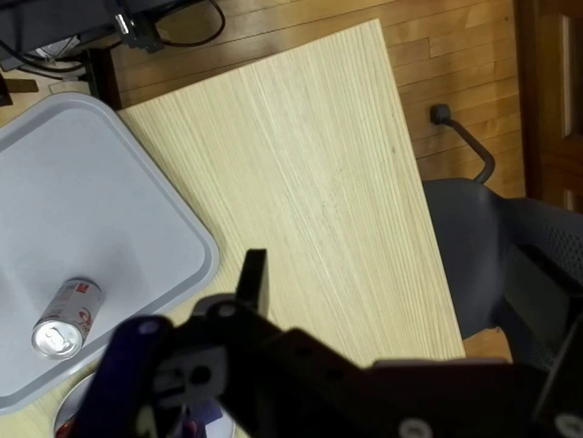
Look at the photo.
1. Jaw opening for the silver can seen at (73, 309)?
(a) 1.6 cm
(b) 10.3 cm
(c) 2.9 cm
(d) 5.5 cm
(d) 5.5 cm
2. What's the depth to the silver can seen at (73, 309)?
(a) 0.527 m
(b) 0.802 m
(a) 0.527 m
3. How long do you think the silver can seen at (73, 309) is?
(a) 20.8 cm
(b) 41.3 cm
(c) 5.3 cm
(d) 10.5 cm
(d) 10.5 cm
